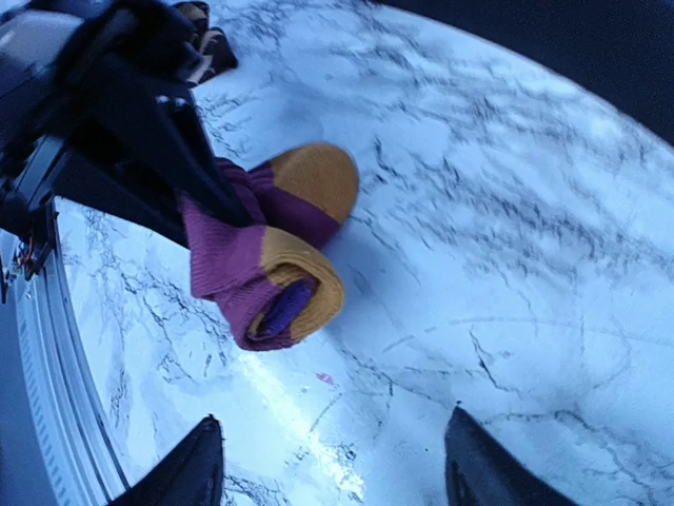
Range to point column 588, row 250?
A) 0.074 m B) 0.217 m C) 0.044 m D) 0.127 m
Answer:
D
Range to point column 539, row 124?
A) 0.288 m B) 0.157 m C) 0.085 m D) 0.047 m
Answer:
B
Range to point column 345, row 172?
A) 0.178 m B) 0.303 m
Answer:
A
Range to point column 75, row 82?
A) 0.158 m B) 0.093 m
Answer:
B
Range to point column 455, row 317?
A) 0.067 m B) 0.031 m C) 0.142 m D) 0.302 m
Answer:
C
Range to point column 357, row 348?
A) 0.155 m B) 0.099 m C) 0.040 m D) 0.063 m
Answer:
A
